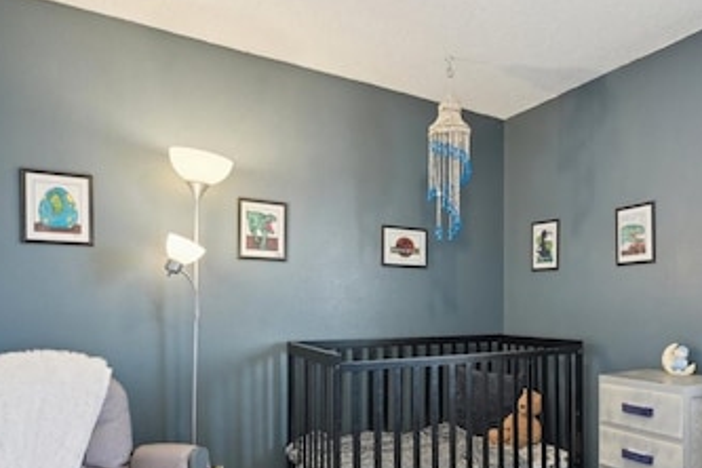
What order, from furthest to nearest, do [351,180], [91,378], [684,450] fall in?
1. [351,180]
2. [91,378]
3. [684,450]

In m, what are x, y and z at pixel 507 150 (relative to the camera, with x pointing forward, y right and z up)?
(3.93, 1.16, 0.60)

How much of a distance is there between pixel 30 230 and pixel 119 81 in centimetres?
81

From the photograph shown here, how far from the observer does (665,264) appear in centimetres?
257

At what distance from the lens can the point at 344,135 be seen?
345 cm

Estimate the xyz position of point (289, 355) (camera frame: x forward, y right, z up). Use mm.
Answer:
(3083, -301, -680)

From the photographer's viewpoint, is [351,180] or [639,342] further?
[351,180]

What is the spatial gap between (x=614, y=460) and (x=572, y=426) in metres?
0.56

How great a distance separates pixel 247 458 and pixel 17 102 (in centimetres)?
195

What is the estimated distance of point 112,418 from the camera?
2.50 meters

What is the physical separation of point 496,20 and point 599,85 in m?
0.92

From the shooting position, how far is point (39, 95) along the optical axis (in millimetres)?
2932

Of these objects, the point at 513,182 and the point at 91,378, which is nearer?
the point at 91,378

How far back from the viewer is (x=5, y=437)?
2.15m

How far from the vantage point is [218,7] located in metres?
2.84

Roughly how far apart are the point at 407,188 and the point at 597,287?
1.36 metres

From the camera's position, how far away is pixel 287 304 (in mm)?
3190

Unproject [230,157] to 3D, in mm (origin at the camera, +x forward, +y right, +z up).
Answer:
(3189, -577, 378)

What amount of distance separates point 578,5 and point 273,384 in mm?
2442

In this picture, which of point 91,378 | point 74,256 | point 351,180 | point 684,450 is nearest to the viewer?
point 684,450

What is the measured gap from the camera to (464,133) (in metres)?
3.12

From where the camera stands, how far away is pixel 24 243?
282cm

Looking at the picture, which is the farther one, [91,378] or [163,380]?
[163,380]
